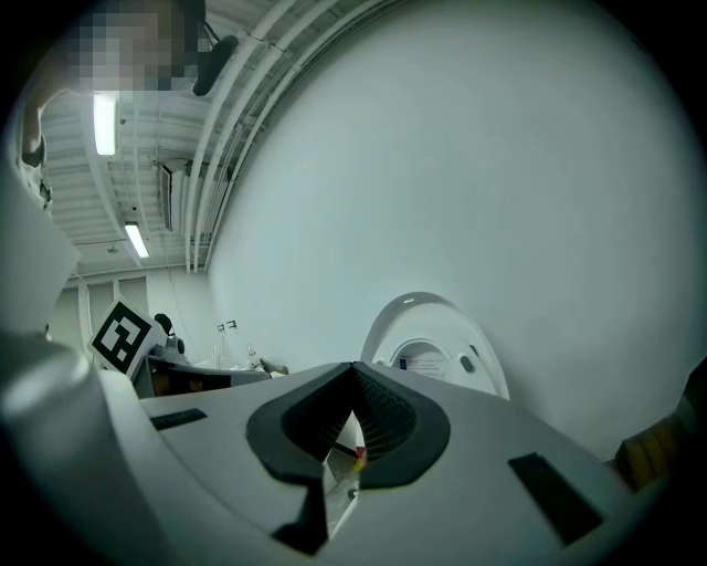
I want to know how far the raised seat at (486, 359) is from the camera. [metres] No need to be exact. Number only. 0.31
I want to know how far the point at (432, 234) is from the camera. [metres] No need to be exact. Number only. 0.46
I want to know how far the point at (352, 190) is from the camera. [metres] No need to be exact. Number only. 0.62
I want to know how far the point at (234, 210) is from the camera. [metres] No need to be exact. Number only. 1.58
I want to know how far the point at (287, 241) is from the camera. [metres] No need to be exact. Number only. 0.92
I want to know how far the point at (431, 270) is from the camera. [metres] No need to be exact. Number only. 0.47
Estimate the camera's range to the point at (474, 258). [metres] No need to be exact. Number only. 0.39
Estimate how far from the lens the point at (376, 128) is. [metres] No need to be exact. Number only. 0.52
